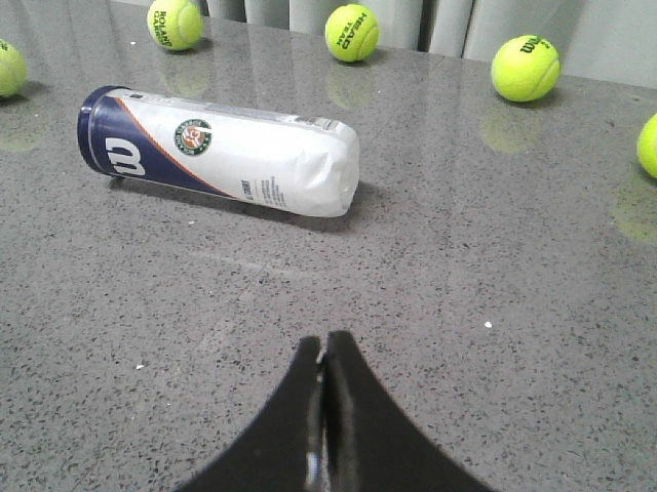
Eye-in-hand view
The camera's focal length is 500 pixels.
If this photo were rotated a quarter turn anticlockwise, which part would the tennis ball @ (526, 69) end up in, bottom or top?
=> Top.
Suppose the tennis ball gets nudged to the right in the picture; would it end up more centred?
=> No.
